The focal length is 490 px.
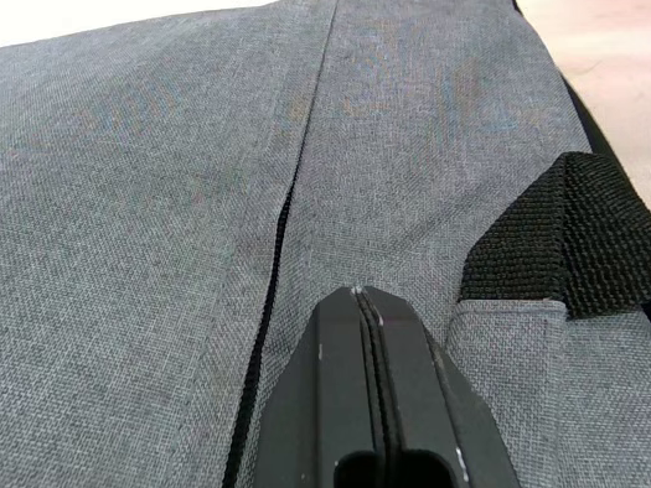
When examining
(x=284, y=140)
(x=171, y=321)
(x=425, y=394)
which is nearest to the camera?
(x=425, y=394)

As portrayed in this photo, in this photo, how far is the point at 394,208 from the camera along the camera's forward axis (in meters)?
0.115

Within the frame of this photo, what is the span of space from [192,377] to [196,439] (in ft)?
0.036

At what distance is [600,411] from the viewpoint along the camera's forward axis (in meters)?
0.082

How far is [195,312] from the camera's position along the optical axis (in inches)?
3.68

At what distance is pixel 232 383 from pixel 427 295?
0.144 feet

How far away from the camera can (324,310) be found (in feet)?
0.265

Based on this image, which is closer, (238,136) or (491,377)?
(491,377)

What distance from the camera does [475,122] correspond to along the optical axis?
13.3 centimetres

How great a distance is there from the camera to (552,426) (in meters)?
0.078

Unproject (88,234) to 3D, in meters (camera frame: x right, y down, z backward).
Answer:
(-0.052, -0.002, -0.106)

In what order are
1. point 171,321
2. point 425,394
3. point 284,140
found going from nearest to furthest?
point 425,394
point 171,321
point 284,140

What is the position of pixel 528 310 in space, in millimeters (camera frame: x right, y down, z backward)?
(37, 12, -89)

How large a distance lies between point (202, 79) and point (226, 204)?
0.176ft

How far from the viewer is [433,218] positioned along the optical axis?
0.113 metres

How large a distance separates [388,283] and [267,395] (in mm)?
36

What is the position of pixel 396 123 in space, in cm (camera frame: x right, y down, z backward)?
(1.9, -3.3, -13.3)

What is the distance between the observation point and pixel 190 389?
0.082 meters

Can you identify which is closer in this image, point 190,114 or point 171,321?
point 171,321

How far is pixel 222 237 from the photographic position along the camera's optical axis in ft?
0.355

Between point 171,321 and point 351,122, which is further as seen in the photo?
point 351,122

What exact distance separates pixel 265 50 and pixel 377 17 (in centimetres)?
4.3
